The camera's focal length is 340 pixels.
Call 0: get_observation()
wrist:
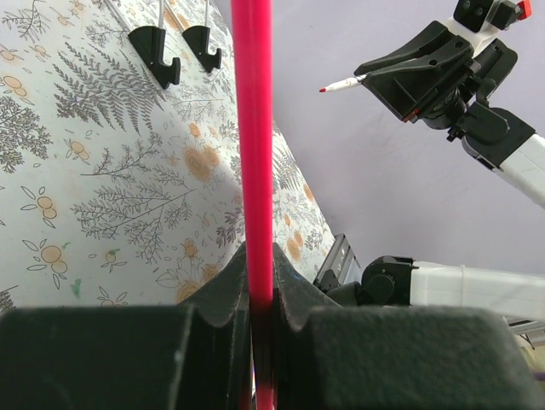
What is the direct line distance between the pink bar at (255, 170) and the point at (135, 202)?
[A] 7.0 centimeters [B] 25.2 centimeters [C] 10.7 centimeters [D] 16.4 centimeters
[B]
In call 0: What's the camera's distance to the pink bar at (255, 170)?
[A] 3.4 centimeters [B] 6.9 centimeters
[B]
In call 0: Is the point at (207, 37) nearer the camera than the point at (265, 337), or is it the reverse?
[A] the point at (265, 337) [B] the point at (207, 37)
[A]
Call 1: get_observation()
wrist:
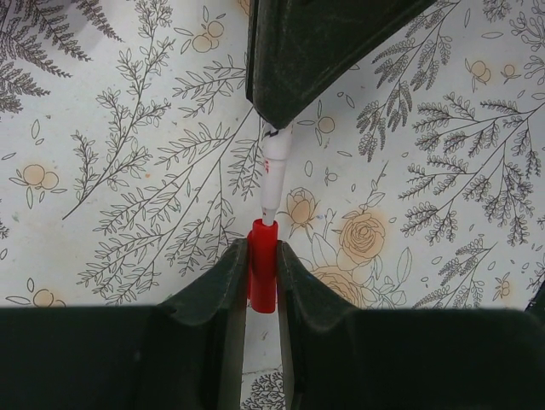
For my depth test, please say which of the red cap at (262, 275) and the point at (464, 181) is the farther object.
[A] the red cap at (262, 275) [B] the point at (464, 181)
[B]
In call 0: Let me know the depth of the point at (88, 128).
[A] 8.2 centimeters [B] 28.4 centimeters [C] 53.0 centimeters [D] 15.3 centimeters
[B]
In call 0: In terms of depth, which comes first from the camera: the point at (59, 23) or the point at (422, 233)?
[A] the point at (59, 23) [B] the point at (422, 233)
[A]
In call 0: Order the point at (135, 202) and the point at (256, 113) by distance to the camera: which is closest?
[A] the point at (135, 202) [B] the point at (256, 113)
[B]
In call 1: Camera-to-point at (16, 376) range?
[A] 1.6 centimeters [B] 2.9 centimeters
[B]
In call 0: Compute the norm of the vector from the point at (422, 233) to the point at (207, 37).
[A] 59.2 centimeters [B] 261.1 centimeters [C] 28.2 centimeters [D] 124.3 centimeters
[A]
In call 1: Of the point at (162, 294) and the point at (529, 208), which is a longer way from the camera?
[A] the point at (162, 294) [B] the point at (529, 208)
[B]
